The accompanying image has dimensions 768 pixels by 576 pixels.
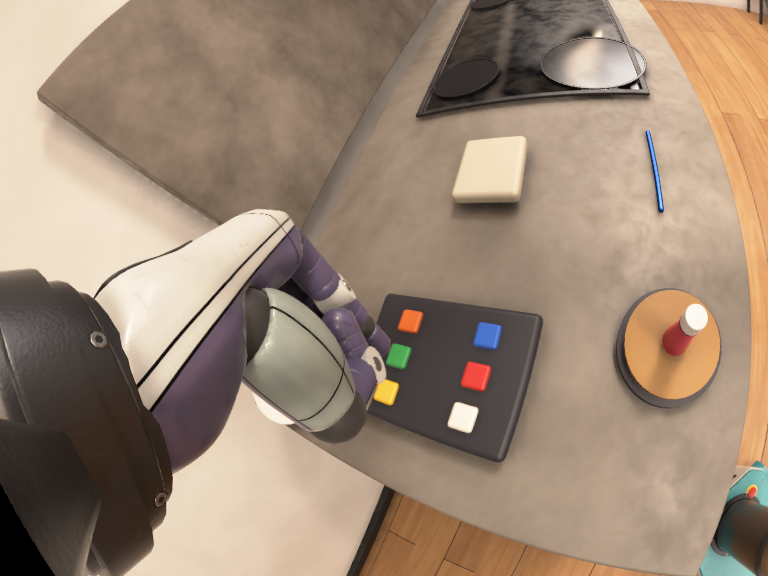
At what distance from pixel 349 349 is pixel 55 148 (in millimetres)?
622

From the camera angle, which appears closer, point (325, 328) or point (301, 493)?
point (325, 328)

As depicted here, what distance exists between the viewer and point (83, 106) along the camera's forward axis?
29.2cm

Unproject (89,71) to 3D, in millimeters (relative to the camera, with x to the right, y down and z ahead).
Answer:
(-474, -348, 279)

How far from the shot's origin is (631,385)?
0.24m

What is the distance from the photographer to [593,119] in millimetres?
387

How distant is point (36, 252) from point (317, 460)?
892 millimetres

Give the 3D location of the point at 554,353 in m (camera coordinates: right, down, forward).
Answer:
(0.182, 0.070, 0.308)

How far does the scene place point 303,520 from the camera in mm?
839

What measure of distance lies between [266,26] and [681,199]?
81.7 centimetres

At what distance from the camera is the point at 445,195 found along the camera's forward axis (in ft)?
1.60

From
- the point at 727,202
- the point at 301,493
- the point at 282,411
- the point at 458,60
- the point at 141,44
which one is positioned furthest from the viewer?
the point at 301,493

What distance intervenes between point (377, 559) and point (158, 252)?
144.2 cm

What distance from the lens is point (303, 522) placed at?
83.9 cm

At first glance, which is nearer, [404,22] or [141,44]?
[141,44]

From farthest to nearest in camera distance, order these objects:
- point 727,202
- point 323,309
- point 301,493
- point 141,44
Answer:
point 301,493 → point 141,44 → point 727,202 → point 323,309

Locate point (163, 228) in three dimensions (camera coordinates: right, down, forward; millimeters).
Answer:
(-412, -111, 502)

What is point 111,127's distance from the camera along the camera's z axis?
34.3 cm

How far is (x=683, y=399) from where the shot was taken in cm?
20.0

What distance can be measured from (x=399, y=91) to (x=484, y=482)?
2.744ft

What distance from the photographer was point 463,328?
352mm

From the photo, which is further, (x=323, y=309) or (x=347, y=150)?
(x=347, y=150)

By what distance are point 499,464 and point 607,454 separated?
0.373 feet
